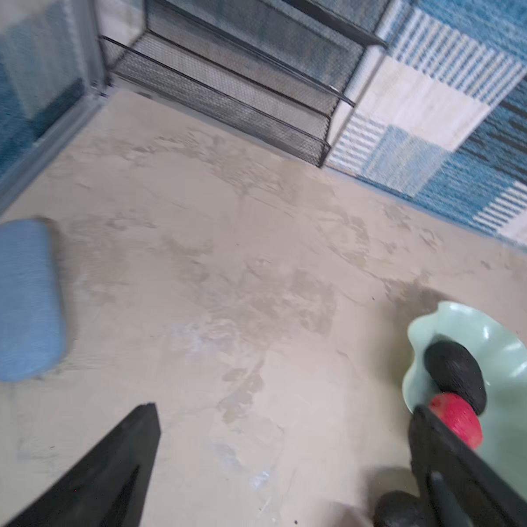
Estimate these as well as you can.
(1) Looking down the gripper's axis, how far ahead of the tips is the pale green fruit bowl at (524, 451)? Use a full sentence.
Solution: Only counting the approach direction, the pale green fruit bowl at (524, 451) is forward of the fingertip plane by 16.0 centimetres.
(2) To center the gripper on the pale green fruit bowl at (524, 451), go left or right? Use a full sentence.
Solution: With the gripper as reference, the pale green fruit bowl at (524, 451) sits to the right.
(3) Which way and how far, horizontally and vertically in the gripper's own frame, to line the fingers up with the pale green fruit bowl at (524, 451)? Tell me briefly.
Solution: Go 30.5 centimetres right and 28.0 centimetres down.
